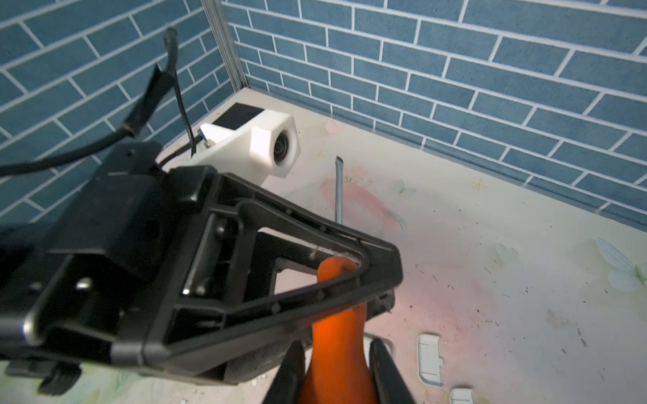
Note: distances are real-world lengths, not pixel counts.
Query: How far do you reckon point (615,81) is from point (88,400)? No need to be exact. Tell me briefly.
Result: Best guess: 806 millimetres.
Query: Check: point (566,222) nearer than 300 millimetres to camera?
Result: No
Query: depth of point (546,146)
No need to be exact. Tell me briefly.
Result: I'd say 423 millimetres.
